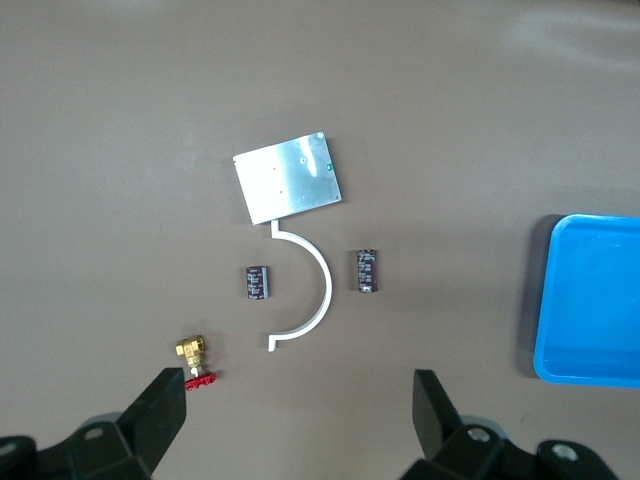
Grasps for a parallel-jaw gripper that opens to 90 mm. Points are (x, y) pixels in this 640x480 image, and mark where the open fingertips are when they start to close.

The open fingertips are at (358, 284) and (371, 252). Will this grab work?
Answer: No

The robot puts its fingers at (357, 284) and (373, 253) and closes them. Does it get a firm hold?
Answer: No

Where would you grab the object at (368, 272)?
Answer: [[350, 270], [379, 267]]

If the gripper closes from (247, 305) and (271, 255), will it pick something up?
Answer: Yes

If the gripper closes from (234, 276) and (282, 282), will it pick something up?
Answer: Yes

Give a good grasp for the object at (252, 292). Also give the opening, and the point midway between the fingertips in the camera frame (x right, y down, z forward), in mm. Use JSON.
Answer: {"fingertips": [[242, 281], [274, 280]], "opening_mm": 48, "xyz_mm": [-98, 56, 588]}

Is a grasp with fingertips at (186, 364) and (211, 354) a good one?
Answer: Yes

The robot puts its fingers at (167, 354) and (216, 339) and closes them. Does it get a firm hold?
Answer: Yes

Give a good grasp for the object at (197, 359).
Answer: [[182, 366], [215, 354]]

